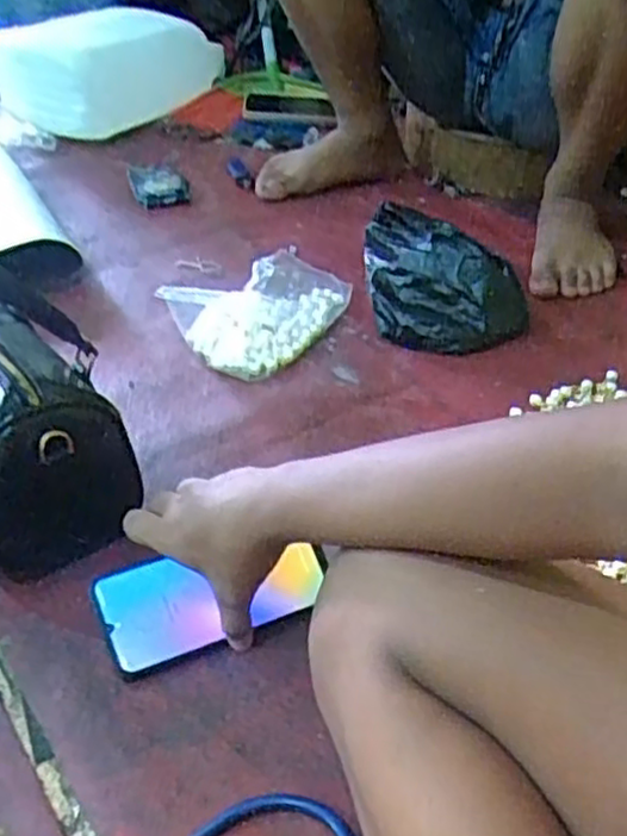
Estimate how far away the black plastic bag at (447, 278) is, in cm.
88.2
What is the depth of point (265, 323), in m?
0.824
